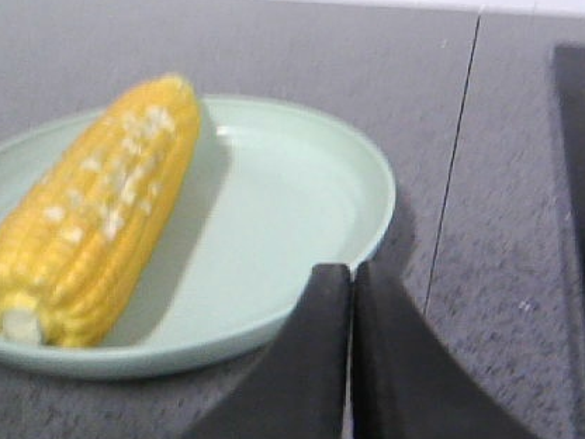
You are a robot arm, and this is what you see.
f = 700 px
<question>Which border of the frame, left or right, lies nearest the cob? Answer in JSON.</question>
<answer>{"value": "left"}</answer>
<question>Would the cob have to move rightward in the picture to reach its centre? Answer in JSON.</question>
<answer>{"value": "yes"}</answer>
